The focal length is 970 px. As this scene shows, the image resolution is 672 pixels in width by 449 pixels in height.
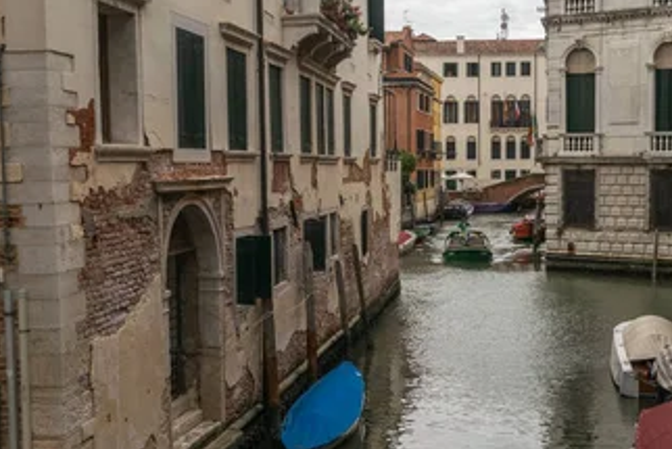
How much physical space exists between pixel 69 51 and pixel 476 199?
167 ft

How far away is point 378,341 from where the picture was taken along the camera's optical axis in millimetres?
18637

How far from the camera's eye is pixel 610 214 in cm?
2812

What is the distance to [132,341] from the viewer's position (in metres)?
8.12

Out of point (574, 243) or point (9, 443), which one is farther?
point (574, 243)

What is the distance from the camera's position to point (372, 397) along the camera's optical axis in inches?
568

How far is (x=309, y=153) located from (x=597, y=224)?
52.2 feet

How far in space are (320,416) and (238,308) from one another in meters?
1.58

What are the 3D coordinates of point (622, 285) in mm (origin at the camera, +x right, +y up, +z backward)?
(7758, -1636, -25839)

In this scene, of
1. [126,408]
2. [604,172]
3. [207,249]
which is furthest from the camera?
[604,172]

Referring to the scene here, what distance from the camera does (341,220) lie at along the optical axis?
1732 cm

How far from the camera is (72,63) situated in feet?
22.9

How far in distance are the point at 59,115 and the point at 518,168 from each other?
5829 centimetres

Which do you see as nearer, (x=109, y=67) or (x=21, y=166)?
(x=21, y=166)

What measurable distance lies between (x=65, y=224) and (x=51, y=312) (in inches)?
24.3

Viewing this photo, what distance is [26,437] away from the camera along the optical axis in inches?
270

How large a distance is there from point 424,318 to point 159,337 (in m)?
13.0

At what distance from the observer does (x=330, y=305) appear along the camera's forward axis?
645 inches

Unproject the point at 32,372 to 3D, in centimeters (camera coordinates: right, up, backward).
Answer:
(-211, -103, -685)

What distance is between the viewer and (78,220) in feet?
23.4

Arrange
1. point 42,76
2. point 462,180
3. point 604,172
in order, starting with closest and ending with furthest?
1. point 42,76
2. point 604,172
3. point 462,180

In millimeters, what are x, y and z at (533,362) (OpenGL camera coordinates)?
(3417, -2386, -16624)

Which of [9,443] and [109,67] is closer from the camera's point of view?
[9,443]
